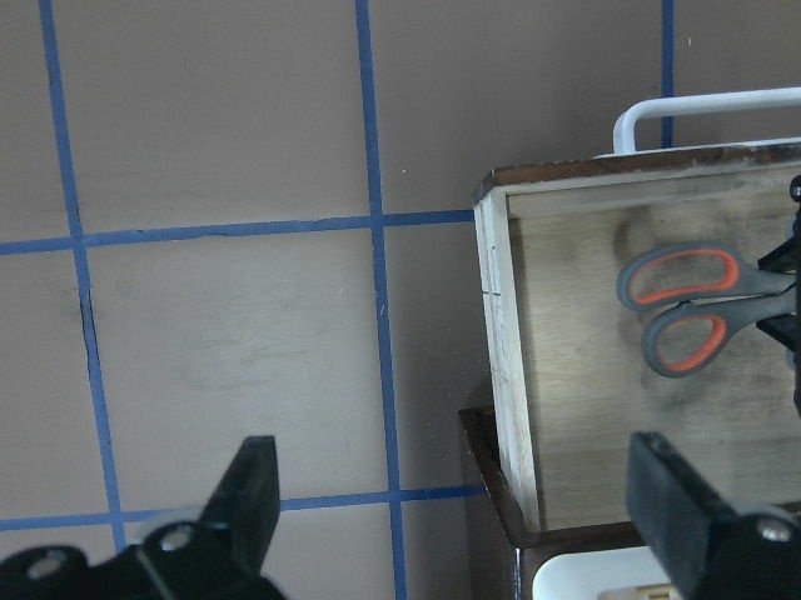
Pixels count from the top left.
Forward distance along the gripper's axis, fingertips to the scissors at <764, 293>? In centimetres, please. Format: JSON
=> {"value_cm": 20.3}
Can you see if the scissors at <764, 293> is left of the fingertips? Format: JSON
=> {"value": false}
